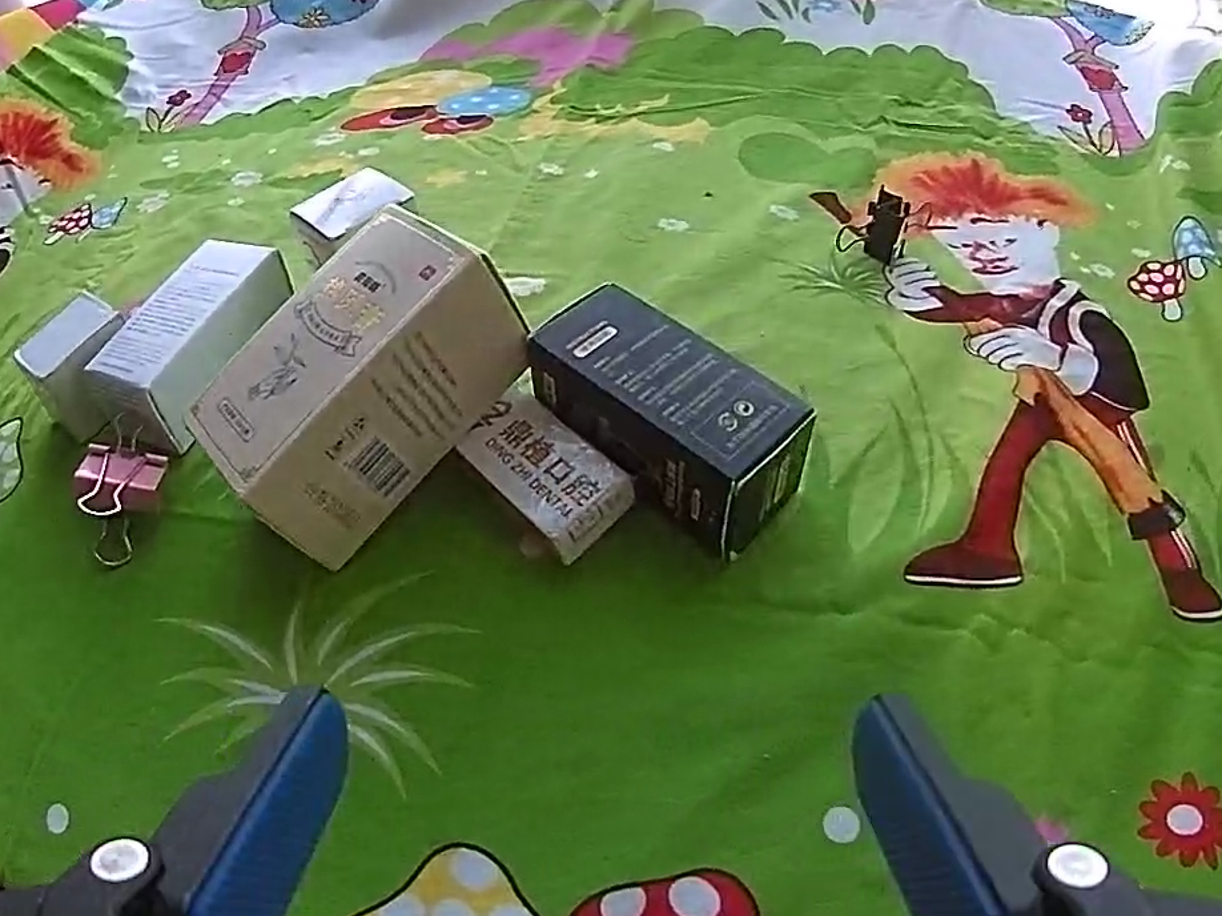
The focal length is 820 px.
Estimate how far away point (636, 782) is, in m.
0.202
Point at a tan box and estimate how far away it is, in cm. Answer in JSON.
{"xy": [341, 402], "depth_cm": 21.4}
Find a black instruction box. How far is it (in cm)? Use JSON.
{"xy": [711, 438], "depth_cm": 22.1}
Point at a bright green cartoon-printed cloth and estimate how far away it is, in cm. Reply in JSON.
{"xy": [1125, 498], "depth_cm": 24.5}
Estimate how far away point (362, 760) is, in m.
0.210
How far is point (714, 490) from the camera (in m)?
0.221
